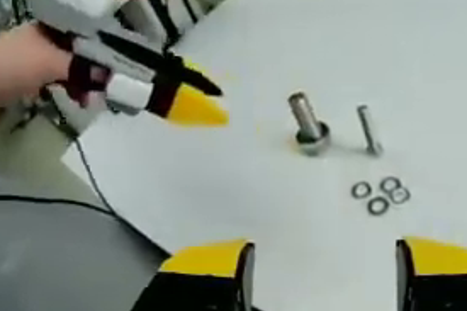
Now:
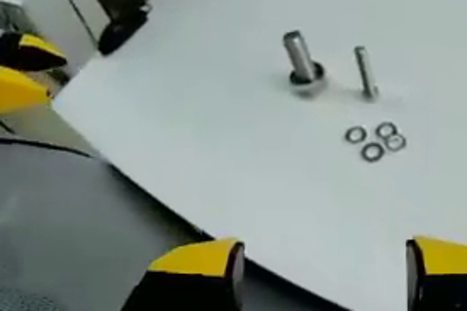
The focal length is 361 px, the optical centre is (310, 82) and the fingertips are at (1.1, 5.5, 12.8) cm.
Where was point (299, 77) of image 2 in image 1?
[305, 136]
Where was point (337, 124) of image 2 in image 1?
[342, 181]
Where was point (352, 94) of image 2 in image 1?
[356, 151]
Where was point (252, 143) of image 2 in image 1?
[260, 201]
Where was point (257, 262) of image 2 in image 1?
out of view
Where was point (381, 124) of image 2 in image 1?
[385, 179]
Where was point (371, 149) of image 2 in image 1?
[376, 203]
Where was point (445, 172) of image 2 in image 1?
[449, 220]
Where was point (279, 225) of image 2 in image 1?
[288, 278]
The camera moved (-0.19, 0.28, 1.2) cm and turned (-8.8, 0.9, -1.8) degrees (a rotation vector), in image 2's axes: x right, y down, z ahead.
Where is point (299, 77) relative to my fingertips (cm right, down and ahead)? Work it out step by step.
Same point in image 1: (305, 136)
Lens distortion: small
Without the rotation = (305, 136) rotated by (8.8, -0.9, 1.8) degrees = (299, 80)
Parallax in y = 80 - 77 = 3 px, too small to triangulate
Depth ≈ 35.1 cm
Right of the camera = (x - centre x) * depth / focal length = (299 - 310) * 35.1 / 361 = -1.1 cm
Down from the camera = (y - centre y) * depth / focal length = (77 - 82) * 35.1 / 361 = -0.5 cm
From the fingertips = (right, down, depth) - fingertips = (-1.1, -0.5, 35.1) - (1.1, 5.5, 12.8) = (-2.2, -6.0, 22.3) cm
Between the fingers? no
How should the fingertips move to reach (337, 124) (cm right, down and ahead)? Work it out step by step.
Same point in image 1: (342, 181)
Lens distortion: small
Without the rotation = (342, 181) rotated by (8.8, -0.9, 1.8) degrees = (333, 124)
Parallax in x = 333 - 337 = -4 px, too small to triangulate
Depth ≈ 32.4 cm
Right of the camera = (x - centre x) * depth / focal length = (337 - 310) * 32.4 / 361 = 2.4 cm
Down from the camera = (y - centre y) * depth / focal length = (124 - 82) * 32.4 / 361 = 3.8 cm
From the fingertips = (right, down, depth) - fingertips = (2.4, 3.8, 32.4) - (1.1, 5.5, 12.8) = (1.3, -1.7, 19.6) cm
Between the fingers? no
